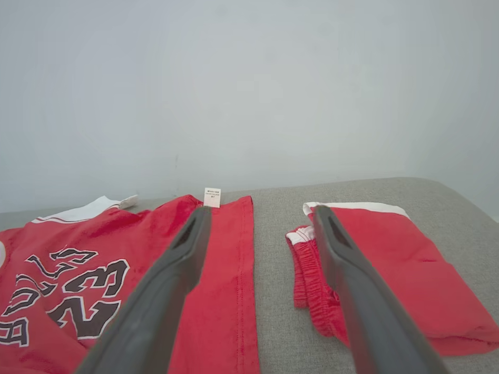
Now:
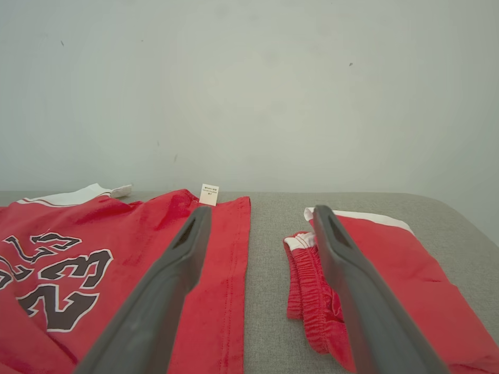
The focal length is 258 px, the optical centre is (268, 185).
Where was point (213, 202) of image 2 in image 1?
[216, 204]
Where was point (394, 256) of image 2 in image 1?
[390, 241]
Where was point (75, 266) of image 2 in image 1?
[95, 278]
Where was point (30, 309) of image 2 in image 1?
[60, 321]
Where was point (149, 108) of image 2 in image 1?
[146, 118]
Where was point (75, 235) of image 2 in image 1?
[91, 248]
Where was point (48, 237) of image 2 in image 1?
[66, 252]
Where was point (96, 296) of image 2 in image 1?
[118, 303]
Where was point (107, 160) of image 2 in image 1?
[111, 172]
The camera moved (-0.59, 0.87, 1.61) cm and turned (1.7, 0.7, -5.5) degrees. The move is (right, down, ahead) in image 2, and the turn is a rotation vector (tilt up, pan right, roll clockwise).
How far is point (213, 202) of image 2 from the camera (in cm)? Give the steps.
In image 1: (216, 204)
Lens distortion: small
Without the rotation = (216, 204) rotated by (-1.7, -0.7, 5.5) degrees = (211, 207)
Shift in y = 207 − 202 = 5 px, too small to triangulate
Estimated depth ≈ 38.2 cm
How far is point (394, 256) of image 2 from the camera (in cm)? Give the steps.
In image 1: (390, 241)
Lens distortion: small
Without the rotation = (390, 241) rotated by (-1.7, -0.7, 5.5) degrees = (381, 260)
Shift in x = 381 − 394 = -13 px
Pixels from centre = 381 − 268 = 113 px
Depth = (focal length × move right − pixels from centre × move ahead) ÷ shift = (258 × (-0.59) − 113 × 1.61) ÷ (-13) = (-152.22 − 181.93) ÷ (-13) = -334.15 ÷ (-13) = 25.7 cm
